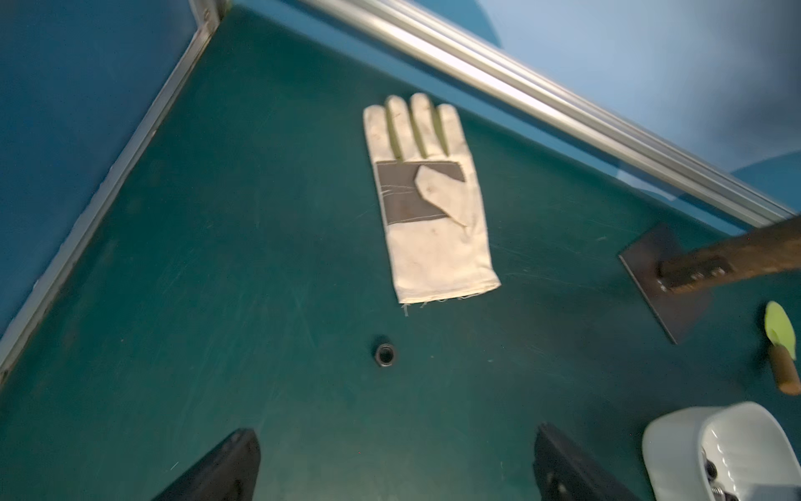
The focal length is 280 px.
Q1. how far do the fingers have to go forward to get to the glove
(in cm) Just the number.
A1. 27.9

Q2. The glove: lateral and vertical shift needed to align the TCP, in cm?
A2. 3.7 right and 2.2 up

